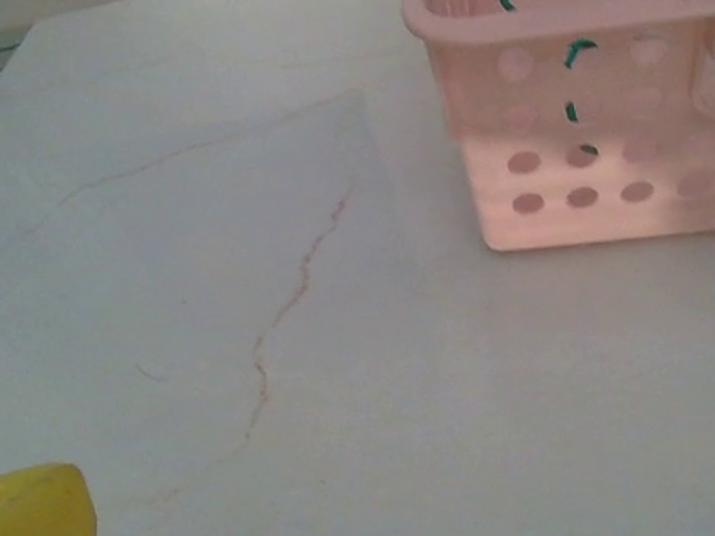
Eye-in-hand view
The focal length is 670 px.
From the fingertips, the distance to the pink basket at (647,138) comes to 10.9 centimeters.
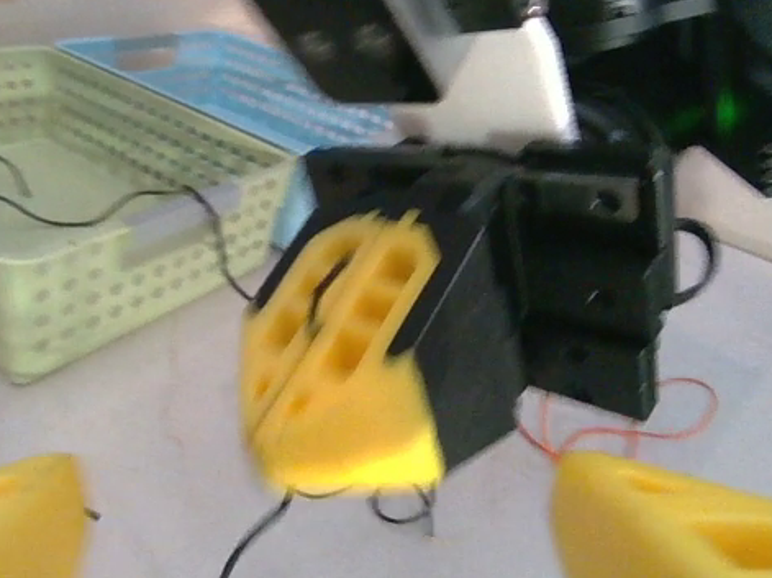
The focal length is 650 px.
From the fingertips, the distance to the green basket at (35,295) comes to 23.6 centimeters.
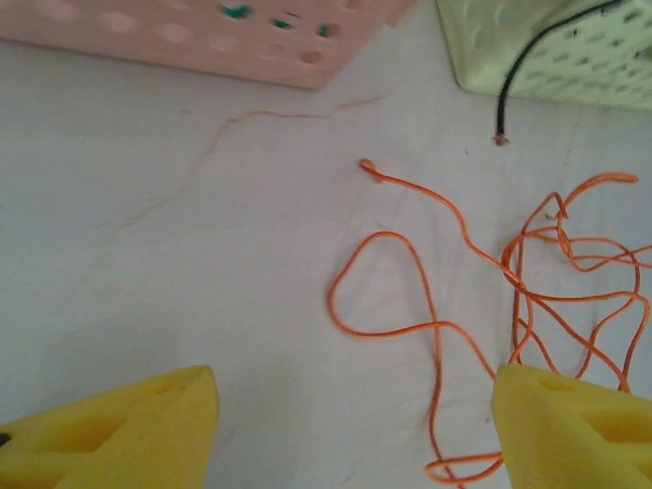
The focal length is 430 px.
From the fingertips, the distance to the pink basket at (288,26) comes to 10.2 centimeters.
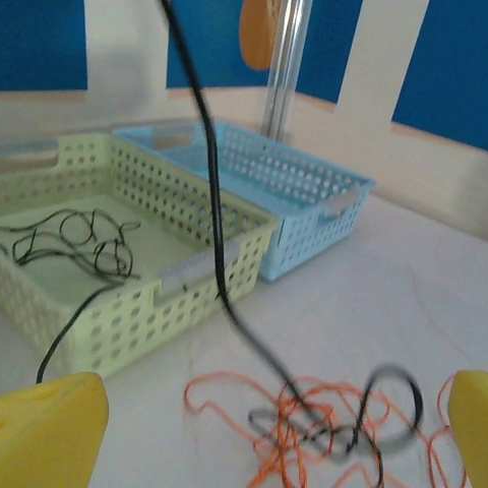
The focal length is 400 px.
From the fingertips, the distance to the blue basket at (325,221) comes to 36.9 centimeters.
